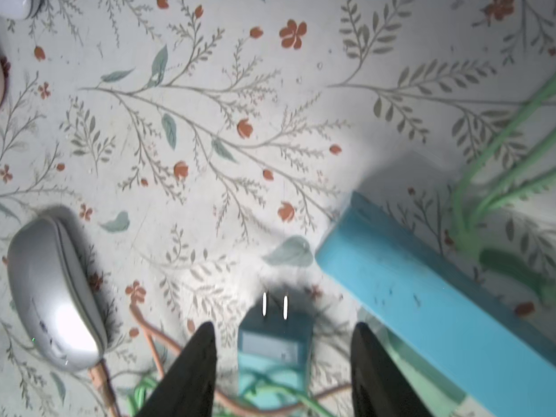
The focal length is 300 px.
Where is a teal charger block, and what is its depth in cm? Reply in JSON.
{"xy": [274, 341], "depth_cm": 16.9}
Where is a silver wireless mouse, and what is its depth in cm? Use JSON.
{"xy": [51, 293], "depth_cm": 21.1}
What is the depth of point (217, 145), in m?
0.195
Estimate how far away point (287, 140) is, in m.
0.183
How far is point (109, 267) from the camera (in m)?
0.224
